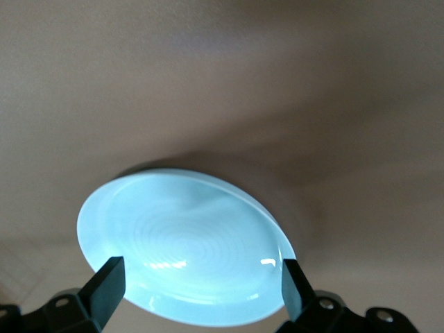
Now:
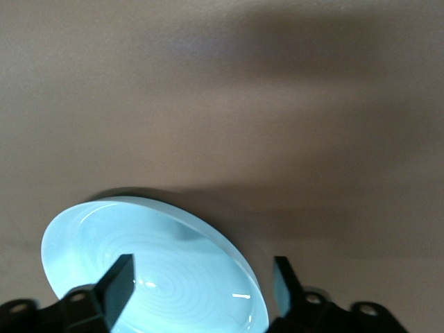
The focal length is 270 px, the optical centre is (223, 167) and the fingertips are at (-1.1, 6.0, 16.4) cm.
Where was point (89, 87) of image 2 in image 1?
[89, 74]
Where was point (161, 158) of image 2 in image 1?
[169, 127]
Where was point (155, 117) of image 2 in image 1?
[155, 89]
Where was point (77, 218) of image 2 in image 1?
[103, 203]
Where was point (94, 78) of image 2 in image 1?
[91, 63]
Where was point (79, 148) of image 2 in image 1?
[92, 136]
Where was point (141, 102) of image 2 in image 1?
[140, 77]
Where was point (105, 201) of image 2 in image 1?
[123, 180]
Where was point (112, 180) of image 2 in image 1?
[127, 158]
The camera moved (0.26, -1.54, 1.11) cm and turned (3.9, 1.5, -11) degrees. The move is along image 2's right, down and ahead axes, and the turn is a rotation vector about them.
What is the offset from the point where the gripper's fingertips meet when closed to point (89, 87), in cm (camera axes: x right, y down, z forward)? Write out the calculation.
Same point in image 1: (89, 74)
Lens distortion: small, but there's too little parallax to triangulate reliably
Depth ≈ 15.7 cm
Right of the camera = (x - centre x) * depth / focal length = (89 - 223) * 15.7 / 270 = -7.8 cm
Down from the camera = (y - centre y) * depth / focal length = (87 - 167) * 15.7 / 270 = -4.7 cm
Offset = (right, down, depth) - fingertips = (-7.8, -4.7, 15.7) - (-1.1, 6.0, 16.4) = (-6.7, -10.7, -0.7) cm
If I closed now, would that point be between the fingertips? no
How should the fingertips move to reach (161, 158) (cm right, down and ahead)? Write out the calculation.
Same point in image 1: (169, 127)
Lens distortion: small
With the camera's turn undone = (169, 127) rotated by (-3.9, -1.5, 11) degrees = (169, 135)
Shift in y = 135 - 158 = -23 px
Pixels from centre = 135 - 167 = -32 px
Depth = (focal length * move down - pixels from centre * move ahead) / shift = (270 * (-1.54) - (-32) * 1.11) / (-23) = (-415.8 - (-35.52)) / (-23) = -380.28 / (-23) = 16.5 cm
Right of the camera = (x - centre x) * depth / focal length = (161 - 223) * 16.5 / 270 = -3.8 cm
Down from the camera = (y - centre y) * depth / focal length = (158 - 167) * 16.5 / 270 = -0.6 cm
Offset = (right, down, depth) - fingertips = (-3.8, -0.6, 16.5) - (-1.1, 6.0, 16.4) = (-2.7, -6.6, 0.1) cm
If I closed now, would that point be between the fingertips? no
